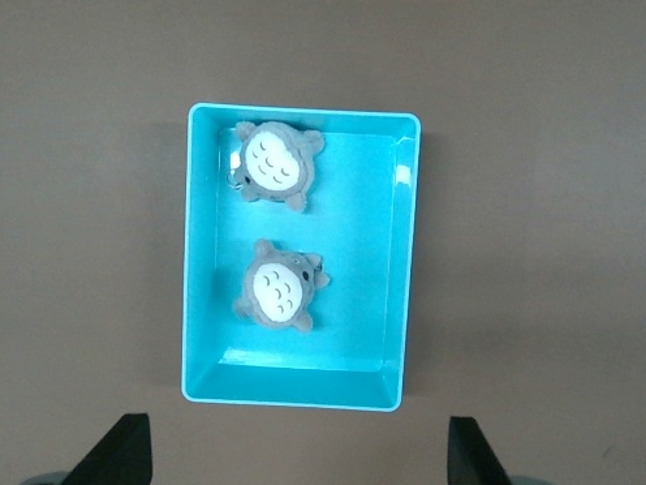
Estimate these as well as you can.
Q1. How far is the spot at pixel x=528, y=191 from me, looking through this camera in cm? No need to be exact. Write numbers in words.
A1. sixty-three centimetres

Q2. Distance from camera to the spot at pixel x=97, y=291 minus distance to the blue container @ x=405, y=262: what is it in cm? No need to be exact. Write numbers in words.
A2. nine centimetres

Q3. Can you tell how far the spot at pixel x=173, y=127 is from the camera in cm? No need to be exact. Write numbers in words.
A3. sixty-three centimetres

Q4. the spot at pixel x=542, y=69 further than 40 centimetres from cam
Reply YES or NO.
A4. YES

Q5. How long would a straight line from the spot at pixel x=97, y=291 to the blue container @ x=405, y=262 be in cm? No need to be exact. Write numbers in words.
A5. thirty-nine centimetres

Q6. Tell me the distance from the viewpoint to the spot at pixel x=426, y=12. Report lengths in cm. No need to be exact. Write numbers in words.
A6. sixty-two centimetres

